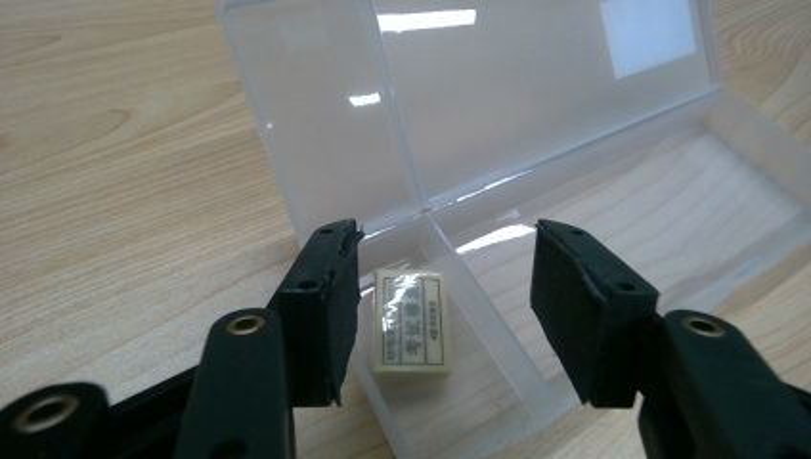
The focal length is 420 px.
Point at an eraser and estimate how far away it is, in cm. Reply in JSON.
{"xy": [410, 322], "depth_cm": 12.6}
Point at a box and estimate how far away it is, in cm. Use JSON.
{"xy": [463, 119], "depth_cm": 14.3}
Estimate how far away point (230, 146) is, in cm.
17.2
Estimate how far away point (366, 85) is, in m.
0.125
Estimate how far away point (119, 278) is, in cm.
13.6
